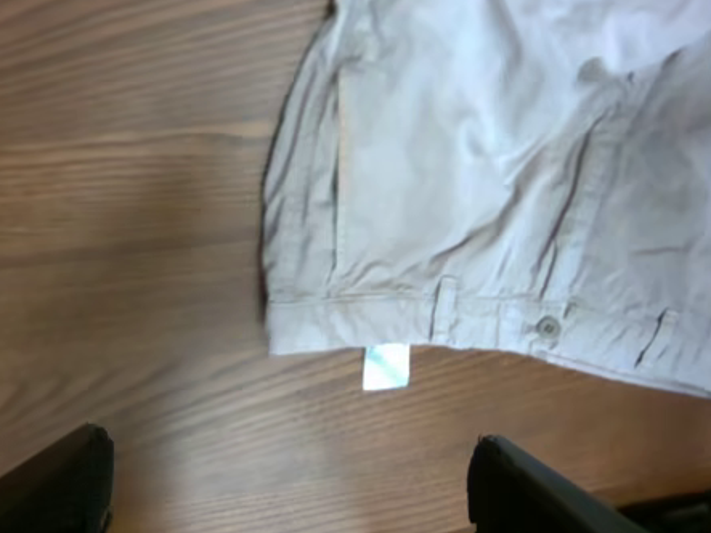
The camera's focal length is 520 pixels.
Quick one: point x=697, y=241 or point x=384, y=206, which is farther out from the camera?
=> point x=697, y=241
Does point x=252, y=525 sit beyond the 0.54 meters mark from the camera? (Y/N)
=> N
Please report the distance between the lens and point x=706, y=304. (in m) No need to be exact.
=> approximately 0.48 meters
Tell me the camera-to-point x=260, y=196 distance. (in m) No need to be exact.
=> approximately 0.36 meters
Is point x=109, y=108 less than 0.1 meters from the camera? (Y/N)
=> N
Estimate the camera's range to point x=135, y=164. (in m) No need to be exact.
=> approximately 0.34 meters
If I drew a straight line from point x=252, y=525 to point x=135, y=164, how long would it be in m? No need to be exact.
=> approximately 0.30 meters
